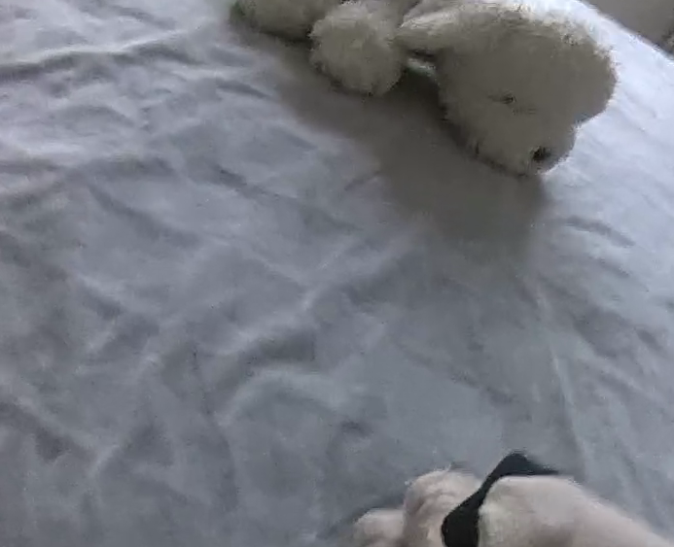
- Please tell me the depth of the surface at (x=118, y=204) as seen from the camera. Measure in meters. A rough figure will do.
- 0.31 m.
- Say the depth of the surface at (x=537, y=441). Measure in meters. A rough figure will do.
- 0.31 m.
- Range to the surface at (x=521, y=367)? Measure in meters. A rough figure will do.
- 0.34 m.
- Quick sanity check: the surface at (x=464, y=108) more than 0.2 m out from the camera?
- Yep.
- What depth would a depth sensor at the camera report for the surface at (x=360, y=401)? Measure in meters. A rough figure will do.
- 0.28 m.
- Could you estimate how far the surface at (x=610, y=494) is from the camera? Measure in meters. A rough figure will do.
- 0.30 m.
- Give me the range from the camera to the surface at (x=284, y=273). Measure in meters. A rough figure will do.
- 0.32 m.
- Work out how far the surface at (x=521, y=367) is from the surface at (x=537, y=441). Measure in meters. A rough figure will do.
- 0.05 m.
